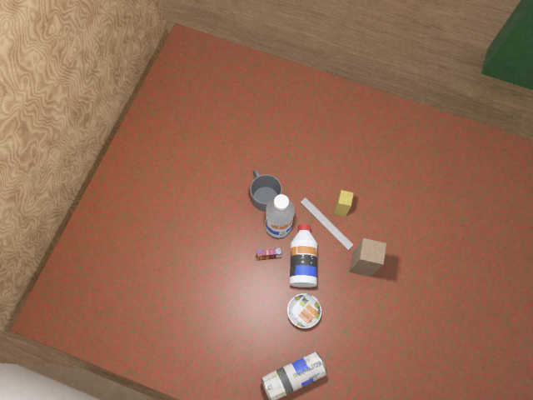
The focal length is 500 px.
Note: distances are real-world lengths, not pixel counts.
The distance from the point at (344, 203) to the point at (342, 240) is 10 cm.
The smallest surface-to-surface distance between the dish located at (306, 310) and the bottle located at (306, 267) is 2 cm.
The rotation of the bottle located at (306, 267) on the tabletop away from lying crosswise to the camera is 87 degrees.
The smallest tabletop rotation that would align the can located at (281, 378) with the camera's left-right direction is 25 degrees.
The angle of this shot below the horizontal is 70 degrees.
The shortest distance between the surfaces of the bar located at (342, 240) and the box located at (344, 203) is 2 cm.
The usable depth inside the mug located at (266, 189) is 6 cm.
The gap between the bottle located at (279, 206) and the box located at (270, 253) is 3 cm.
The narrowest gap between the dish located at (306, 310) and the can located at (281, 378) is 5 cm.
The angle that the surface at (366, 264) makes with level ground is 89 degrees.
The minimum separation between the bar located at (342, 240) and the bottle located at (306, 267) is 4 cm.
